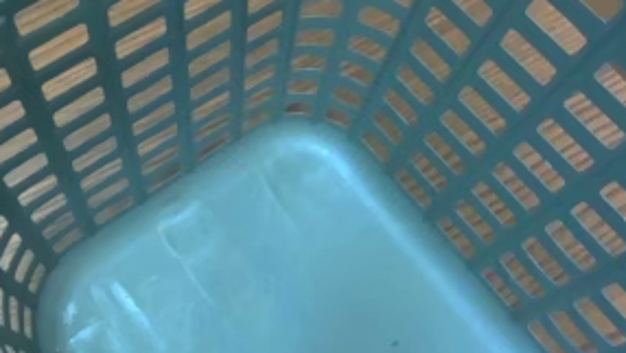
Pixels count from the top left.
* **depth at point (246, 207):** 44.4 cm
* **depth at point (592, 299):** 37.5 cm
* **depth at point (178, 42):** 31.3 cm
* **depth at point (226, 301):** 42.2 cm
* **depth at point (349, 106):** 43.5 cm
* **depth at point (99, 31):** 26.8 cm
